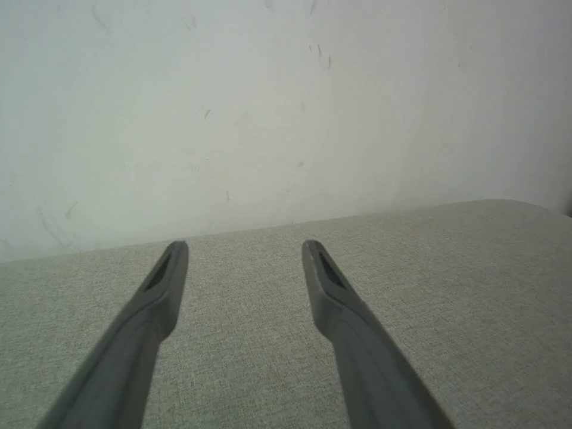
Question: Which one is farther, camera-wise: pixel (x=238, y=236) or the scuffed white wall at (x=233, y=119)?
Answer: The scuffed white wall at (x=233, y=119) is farther.

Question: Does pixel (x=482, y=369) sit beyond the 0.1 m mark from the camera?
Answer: Yes

